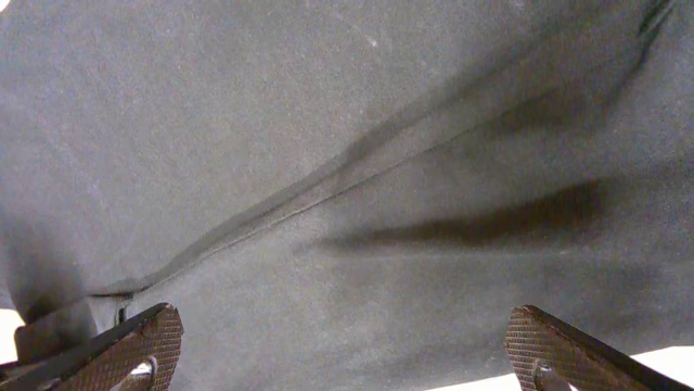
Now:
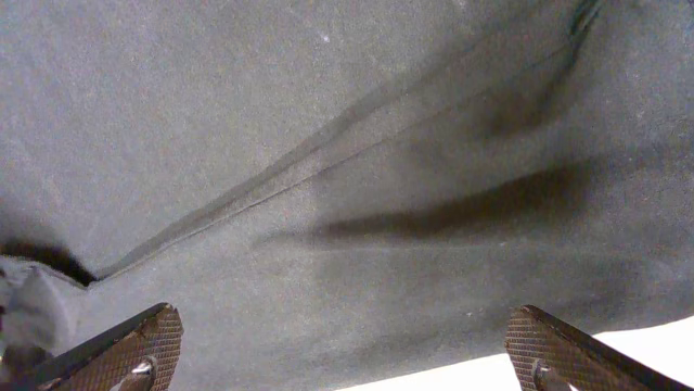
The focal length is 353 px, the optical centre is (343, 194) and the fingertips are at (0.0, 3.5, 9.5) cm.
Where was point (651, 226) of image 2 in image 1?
out of view
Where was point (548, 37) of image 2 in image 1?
[615, 37]
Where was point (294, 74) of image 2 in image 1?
[340, 79]
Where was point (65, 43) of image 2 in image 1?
[115, 53]
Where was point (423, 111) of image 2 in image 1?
[477, 116]
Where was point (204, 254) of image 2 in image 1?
[244, 261]
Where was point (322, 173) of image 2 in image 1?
[368, 179]
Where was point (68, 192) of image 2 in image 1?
[113, 197]
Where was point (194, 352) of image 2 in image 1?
[234, 359]
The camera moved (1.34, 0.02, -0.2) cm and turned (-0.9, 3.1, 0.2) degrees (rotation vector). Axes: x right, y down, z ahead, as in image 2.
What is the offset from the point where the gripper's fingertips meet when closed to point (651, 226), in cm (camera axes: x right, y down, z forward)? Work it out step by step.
Match in image 1: out of view, so can't triangulate
Depth ≈ 13.9 cm
Right of the camera ≈ 12.3 cm
Down from the camera ≈ 1.3 cm
From the fingertips = (right, down, depth) − fingertips = (12.3, 1.3, 13.9) − (0.0, 3.5, 9.5) = (12.3, -2.2, 4.4) cm
Would closing now pinch that exact spot? no
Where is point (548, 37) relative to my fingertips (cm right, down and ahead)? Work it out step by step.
Match in image 1: (615, 37)
Lens distortion: small
With the camera's turn undone = (615, 37) rotated by (0.9, -3.1, -0.2) degrees = (587, 36)
Shift in x = 587 − 548 = 39 px
Pixels from centre = 587 − 343 = 244 px
Depth = (focal length × move right − pixels from centre × move ahead) ÷ shift = (353 × 1.34 − 244 × (-0.2)) ÷ 39 = (473.02 − (-48.8)) ÷ 39 = 521.82 ÷ 39 = 13.4 cm
Right of the camera = (x − centre x) × depth ÷ focal length = (548 − 343) × 13.4 ÷ 353 = 7.8 cm
Down from the camera = (y − centre y) × depth ÷ focal length = (37 − 194) × 13.4 ÷ 353 = -6.0 cm
From the fingertips = (right, down, depth) − fingertips = (7.8, -6.0, 13.4) − (0.0, 3.5, 9.5) = (7.8, -9.5, 3.9) cm
Would closing now pinch that exact spot? no
